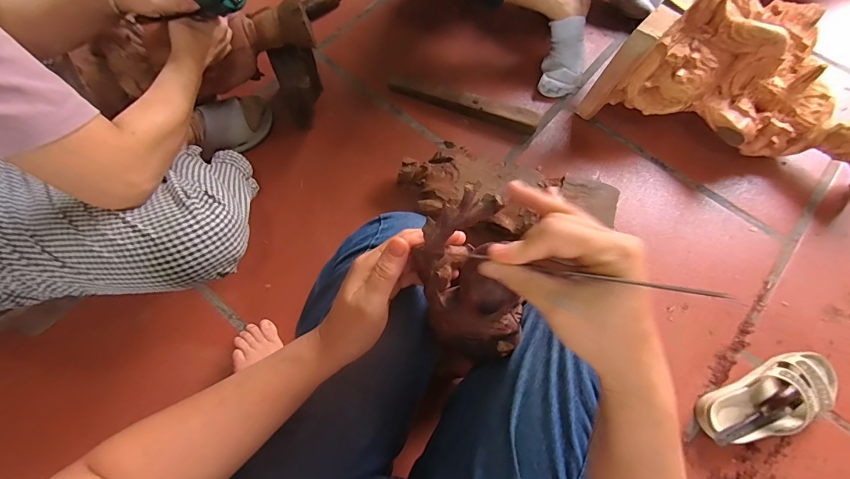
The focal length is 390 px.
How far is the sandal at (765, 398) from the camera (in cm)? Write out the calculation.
Edge pixels: (708, 436), (833, 368)
Physical size ~ 22.2 cm
Size in pixels = sqrt((833 - 708)**2 + (436 - 368)**2) = 142 px
Distance from the camera = focal length * physical size / size in pixels = 390 * 22.2 / 142 = 61.0 cm
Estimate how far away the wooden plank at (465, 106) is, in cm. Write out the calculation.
Edge pixels: (392, 80), (537, 126)
Physical size ~ 32.5 cm
Size in pixels = sqrt((537 - 392)**2 + (126 - 80)**2) = 152 px
Distance from the camera = focal length * physical size / size in pixels = 390 * 32.5 / 152 = 83.4 cm
